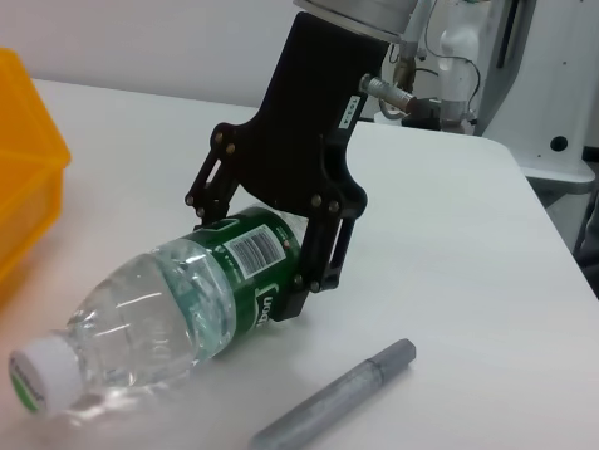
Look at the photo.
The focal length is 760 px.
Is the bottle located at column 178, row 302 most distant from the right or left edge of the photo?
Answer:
Right.
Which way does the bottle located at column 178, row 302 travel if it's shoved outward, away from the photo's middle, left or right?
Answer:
Left.
